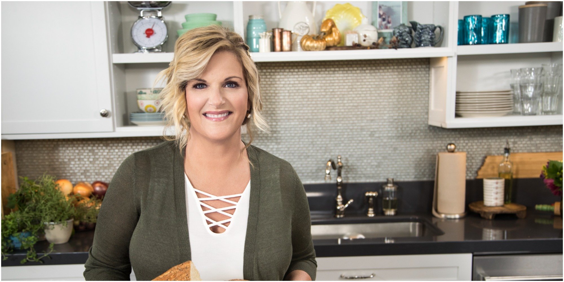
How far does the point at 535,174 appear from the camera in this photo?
2.58 m

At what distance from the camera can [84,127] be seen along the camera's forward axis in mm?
2189

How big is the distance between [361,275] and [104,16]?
1.72m

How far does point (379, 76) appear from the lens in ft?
8.26

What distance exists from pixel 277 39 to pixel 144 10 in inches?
29.2

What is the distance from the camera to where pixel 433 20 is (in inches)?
95.9

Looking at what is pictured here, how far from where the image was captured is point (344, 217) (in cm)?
249

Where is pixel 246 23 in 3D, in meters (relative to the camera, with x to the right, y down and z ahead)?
(-0.19, -0.63, 2.37)

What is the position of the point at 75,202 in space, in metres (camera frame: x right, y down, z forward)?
(-1.05, 0.31, 2.24)

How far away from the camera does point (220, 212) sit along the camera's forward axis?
125 centimetres

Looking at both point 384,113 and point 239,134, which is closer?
point 239,134

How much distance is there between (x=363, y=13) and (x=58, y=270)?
201 cm

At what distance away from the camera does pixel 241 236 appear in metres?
1.22

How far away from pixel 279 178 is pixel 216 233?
0.25 m

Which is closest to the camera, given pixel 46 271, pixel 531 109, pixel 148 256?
pixel 148 256

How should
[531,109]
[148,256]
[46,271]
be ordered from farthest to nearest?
[531,109], [46,271], [148,256]

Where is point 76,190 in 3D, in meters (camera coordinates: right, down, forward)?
(-1.08, 0.26, 2.32)

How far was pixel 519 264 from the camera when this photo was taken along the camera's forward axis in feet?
6.57

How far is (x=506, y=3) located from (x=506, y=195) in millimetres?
1079

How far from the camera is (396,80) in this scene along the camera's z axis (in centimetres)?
253

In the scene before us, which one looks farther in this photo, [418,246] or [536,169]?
[536,169]

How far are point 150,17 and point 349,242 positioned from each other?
1506 mm

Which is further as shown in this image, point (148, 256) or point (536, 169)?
point (536, 169)
